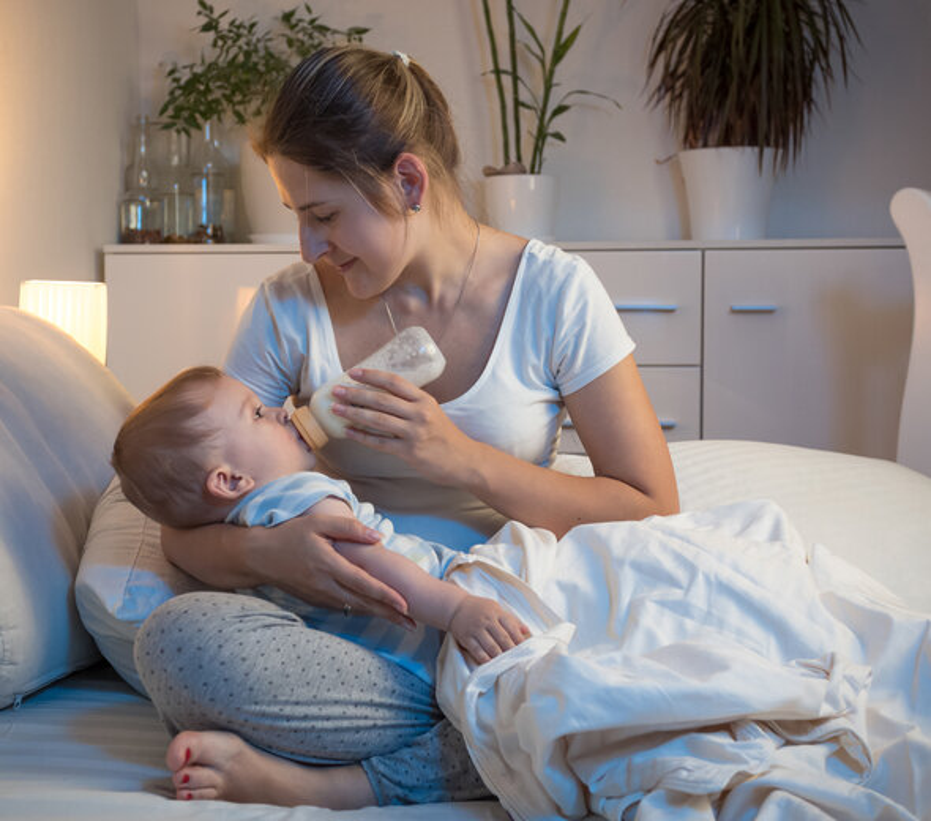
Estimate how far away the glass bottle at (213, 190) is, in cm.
326.6
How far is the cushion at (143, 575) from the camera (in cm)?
117.4
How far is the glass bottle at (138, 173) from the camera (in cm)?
322.3
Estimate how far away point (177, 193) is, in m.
3.252
